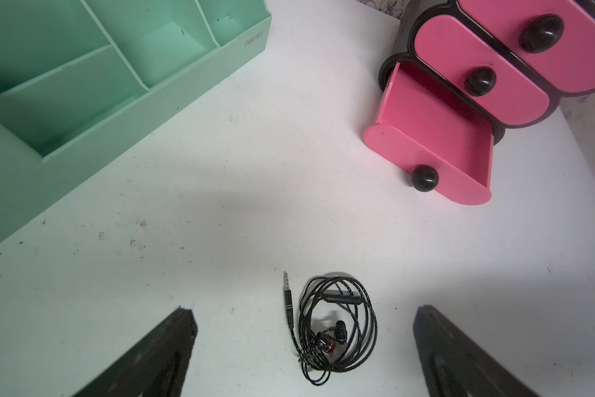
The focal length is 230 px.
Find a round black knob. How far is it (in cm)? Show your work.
Pixel: (543, 32)
Edge pixels: (531, 21), (552, 46)
Span in the image = √((552 - 531)² + (46 - 21)²) = 33 px
Actual span ≈ 2.9 cm
Distance = focal length · actual span / span in the image = 230 · 2.9 / 33 = 20.2 cm
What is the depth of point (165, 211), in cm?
19.9
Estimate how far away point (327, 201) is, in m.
0.257
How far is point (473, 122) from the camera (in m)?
0.371
